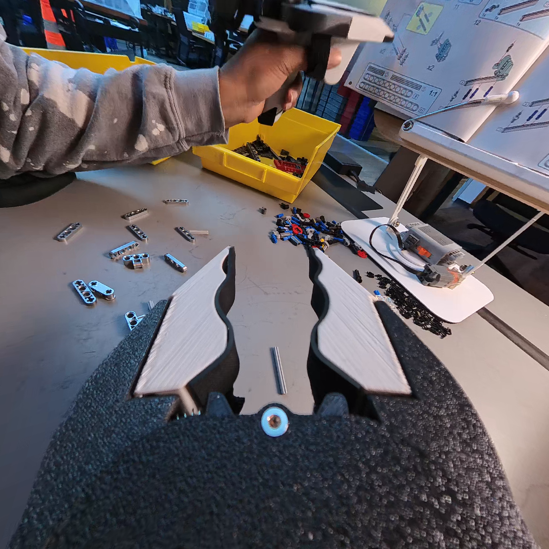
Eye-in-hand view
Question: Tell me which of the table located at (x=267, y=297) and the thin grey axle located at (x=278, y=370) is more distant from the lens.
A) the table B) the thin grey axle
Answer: A)

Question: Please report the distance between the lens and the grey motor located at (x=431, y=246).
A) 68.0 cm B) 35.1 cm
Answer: B)

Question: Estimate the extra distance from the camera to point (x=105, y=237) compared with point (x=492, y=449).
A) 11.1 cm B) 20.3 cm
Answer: B)

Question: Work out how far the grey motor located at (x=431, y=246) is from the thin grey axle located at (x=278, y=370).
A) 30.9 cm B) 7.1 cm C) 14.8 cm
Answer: A)

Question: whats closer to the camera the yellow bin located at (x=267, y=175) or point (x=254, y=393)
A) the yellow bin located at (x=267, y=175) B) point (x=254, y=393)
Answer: B)

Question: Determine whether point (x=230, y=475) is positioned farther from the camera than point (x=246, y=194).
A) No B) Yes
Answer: A)

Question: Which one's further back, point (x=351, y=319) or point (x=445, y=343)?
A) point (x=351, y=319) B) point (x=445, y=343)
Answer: B)

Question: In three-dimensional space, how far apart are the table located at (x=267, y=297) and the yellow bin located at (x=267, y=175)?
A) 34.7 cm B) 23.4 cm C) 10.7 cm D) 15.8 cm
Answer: B)

